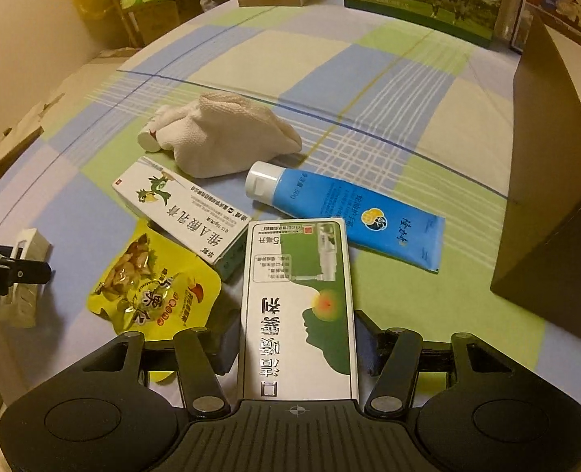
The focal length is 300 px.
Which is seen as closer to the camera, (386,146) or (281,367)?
(281,367)

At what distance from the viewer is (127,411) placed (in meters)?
0.05

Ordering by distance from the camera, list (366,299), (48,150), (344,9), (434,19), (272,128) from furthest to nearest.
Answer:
(344,9) > (434,19) > (48,150) > (272,128) > (366,299)

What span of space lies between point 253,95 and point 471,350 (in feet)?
1.00

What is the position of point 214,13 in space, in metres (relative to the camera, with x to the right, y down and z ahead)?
(-0.156, -0.452, 0.484)

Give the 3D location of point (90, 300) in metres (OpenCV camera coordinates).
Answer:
(-0.144, 0.045, 0.182)

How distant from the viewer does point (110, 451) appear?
0.121 feet

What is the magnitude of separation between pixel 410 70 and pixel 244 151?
0.24 metres

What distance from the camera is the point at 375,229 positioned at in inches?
7.69

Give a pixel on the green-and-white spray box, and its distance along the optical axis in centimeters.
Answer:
(298, 308), 13.0 centimeters

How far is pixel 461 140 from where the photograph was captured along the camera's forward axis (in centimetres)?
24.3

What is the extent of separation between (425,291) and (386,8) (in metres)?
0.49

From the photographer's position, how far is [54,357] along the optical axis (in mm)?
167

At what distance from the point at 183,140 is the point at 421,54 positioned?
1.100 ft

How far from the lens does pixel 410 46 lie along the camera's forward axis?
1.135 feet

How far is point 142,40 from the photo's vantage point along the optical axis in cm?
105.4

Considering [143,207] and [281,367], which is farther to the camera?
[143,207]

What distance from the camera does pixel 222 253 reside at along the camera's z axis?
172 millimetres
